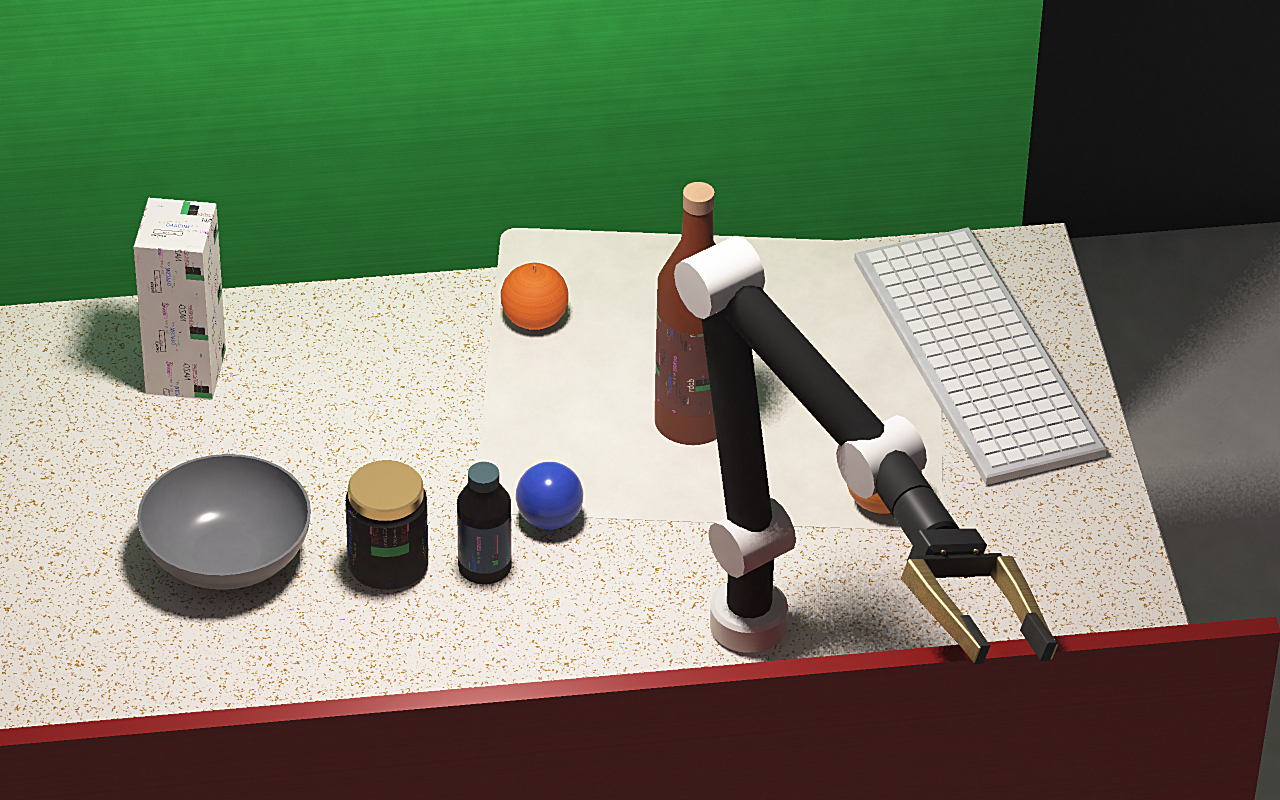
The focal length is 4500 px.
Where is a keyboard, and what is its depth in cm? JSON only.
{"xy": [979, 356], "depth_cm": 459.2}
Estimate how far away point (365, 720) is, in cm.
394.7
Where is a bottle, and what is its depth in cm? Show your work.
Position in the image: (484, 526)
Edge pixels: (457, 523), (510, 522)
Size in the image = √((510 - 457)² + (523 - 522)²) = 53 px
Real size ≈ 5.1 cm
Depth = focal length · real size / size in the image = 4500 · 5.1 / 53 = 433.0 cm
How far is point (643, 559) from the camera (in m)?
4.396
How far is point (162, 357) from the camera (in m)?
4.522
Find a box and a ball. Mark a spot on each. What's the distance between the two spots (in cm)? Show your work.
Box: at (180, 298), depth ≈ 446.4 cm
Ball: at (549, 495), depth ≈ 437.8 cm
Difference across the image ≈ 41.6 cm
Depth difference = 446.4 - 437.8 = 8.6 cm
Total distance = √(difference across the image² + depth difference²) = √(41.6² + 8.6²) = 42.5 cm
